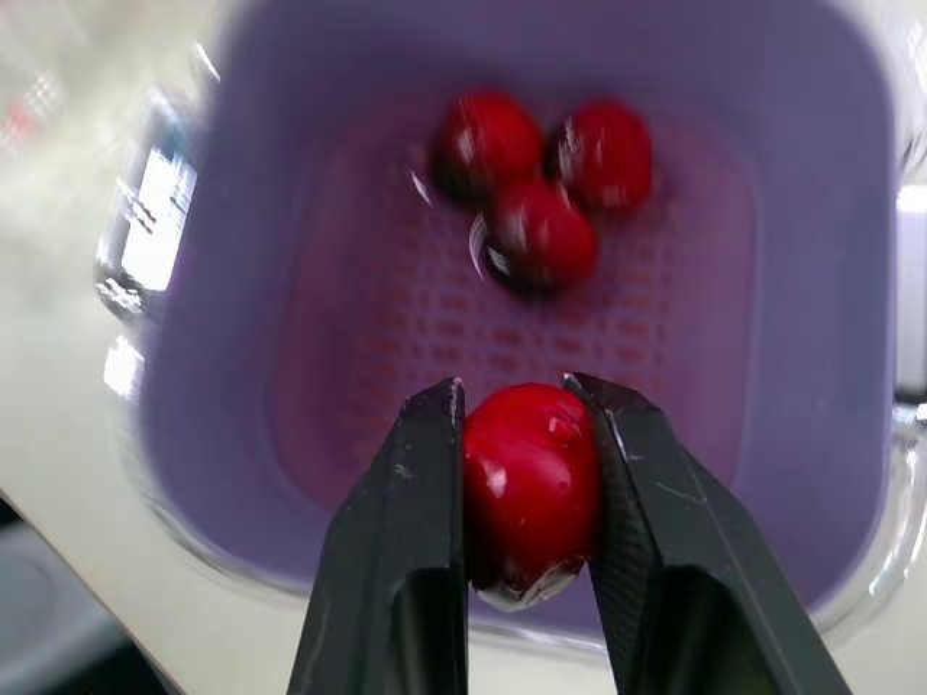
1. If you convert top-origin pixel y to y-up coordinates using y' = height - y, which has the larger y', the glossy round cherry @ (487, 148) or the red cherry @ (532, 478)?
the glossy round cherry
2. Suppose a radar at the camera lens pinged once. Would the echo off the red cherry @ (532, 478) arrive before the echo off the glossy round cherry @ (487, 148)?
yes
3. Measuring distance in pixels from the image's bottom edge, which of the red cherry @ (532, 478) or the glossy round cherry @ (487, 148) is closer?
the red cherry
